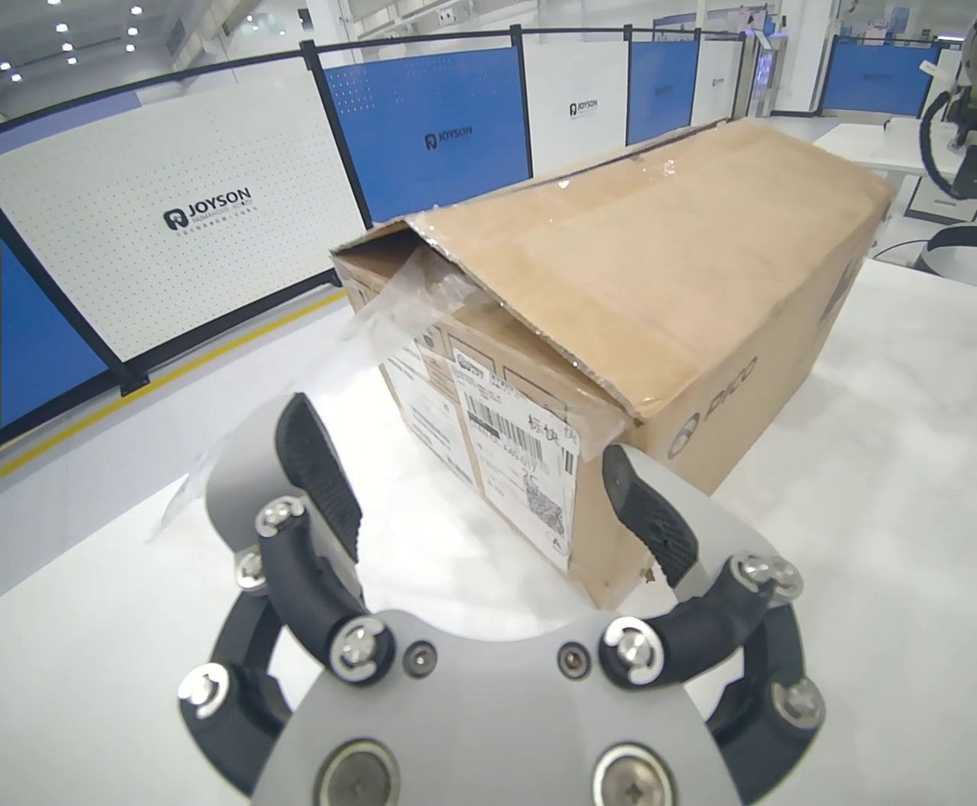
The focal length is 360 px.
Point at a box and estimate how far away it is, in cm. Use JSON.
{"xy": [652, 298], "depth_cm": 11.5}
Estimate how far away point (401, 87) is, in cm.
204.5
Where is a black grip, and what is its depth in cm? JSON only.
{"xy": [643, 511], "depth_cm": 9.5}
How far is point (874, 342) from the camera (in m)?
0.341
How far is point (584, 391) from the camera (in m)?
0.104
